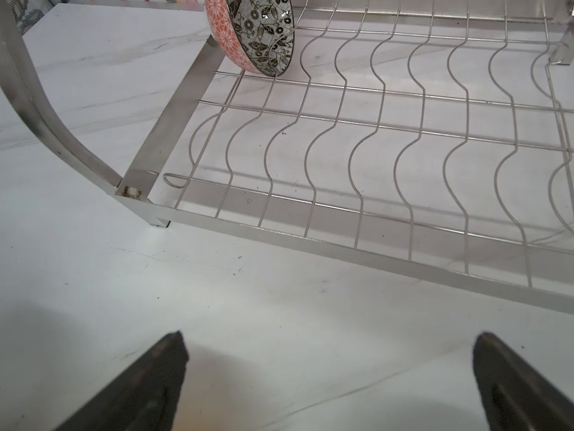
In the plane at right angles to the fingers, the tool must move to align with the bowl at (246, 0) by 9 centimeters left and 11 centimeters up.
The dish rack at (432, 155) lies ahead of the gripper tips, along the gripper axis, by 20 centimeters.
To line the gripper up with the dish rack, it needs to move 10 centimeters right.
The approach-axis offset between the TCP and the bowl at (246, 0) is 31 centimeters.
